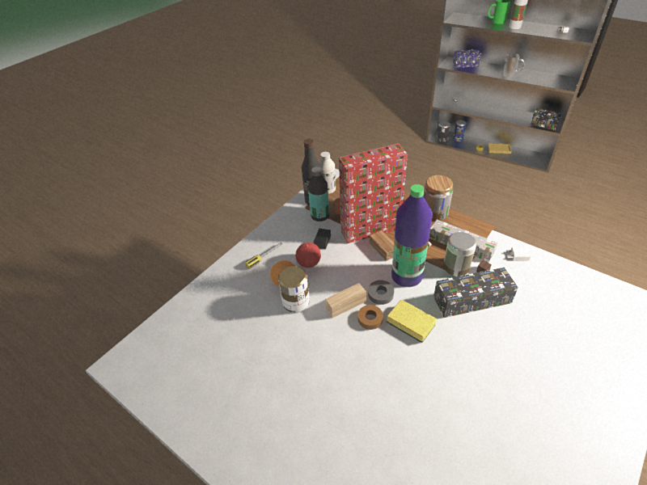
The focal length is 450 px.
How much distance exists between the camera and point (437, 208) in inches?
55.20

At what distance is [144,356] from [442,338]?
75.0 cm

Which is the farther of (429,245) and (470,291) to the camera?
(429,245)

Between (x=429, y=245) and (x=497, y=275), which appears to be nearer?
(x=497, y=275)

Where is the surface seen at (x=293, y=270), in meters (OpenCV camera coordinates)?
(-0.076, 0.072, 1.176)

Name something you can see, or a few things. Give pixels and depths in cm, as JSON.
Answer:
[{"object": "bottle", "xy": [319, 196], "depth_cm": 139.4}]

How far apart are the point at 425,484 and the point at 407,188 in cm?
200.0

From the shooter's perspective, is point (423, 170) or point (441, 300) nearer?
point (441, 300)

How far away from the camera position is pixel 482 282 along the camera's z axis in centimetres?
117.2

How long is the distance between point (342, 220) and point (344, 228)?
0.026m

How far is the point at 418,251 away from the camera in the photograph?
1.162 meters

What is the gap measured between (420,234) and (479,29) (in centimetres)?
182.9

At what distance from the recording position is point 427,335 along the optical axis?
1141 millimetres

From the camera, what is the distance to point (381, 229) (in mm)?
1395

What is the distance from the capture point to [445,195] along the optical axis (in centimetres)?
137.0

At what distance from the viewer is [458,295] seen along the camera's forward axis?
1.146m

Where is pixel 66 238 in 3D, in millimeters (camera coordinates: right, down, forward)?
(-1440, -25, 2548)

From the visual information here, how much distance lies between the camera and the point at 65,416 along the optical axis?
179.7 centimetres
